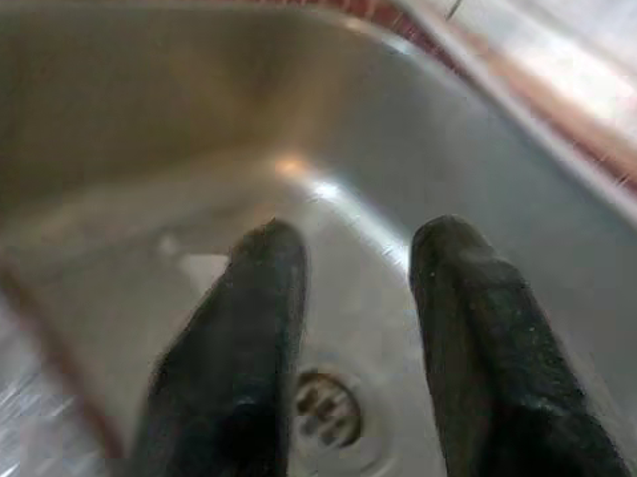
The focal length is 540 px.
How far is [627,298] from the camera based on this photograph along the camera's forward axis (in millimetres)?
325

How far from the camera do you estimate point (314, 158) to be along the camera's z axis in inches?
16.42

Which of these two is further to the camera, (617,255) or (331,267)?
(331,267)

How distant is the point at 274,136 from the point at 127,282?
0.155 meters

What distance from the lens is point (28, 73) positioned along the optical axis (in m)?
0.234

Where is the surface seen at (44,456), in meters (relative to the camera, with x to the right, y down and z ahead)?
(-0.036, 0.029, 0.071)

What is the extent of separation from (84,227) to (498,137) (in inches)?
10.46

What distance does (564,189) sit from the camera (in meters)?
0.329

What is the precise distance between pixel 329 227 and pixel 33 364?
1.117 ft

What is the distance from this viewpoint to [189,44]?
11.62 inches

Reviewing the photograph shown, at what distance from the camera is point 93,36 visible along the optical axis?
0.248m

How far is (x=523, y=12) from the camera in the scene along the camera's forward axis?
1.296 feet

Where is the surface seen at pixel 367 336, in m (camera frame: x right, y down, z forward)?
(0.033, 0.066, 0.360)

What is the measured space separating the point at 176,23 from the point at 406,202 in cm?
20.7

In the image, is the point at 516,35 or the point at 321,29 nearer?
the point at 321,29

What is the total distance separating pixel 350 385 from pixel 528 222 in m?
0.156

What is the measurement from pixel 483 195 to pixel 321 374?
0.161 metres

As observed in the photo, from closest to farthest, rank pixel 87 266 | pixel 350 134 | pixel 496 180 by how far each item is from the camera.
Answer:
1. pixel 87 266
2. pixel 496 180
3. pixel 350 134

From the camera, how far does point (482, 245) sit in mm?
88

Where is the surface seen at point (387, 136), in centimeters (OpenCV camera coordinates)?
(5.1, -7.6, 39.1)

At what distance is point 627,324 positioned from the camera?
0.329 metres

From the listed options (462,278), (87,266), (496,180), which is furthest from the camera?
(496,180)

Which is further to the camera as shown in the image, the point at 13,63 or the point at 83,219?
the point at 83,219
